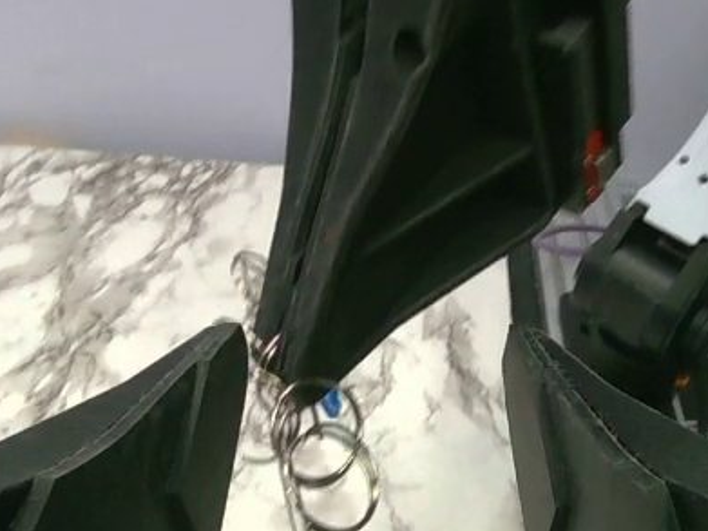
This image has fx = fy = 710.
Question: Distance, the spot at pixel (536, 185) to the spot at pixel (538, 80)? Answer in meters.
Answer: 0.029 meters.

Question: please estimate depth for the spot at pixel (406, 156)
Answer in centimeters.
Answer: 15.5 centimeters.

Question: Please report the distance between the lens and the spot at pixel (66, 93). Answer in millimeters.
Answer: 747 millimeters.

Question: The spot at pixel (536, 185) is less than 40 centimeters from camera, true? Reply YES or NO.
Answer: YES.

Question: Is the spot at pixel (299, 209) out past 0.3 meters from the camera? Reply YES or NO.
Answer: NO.

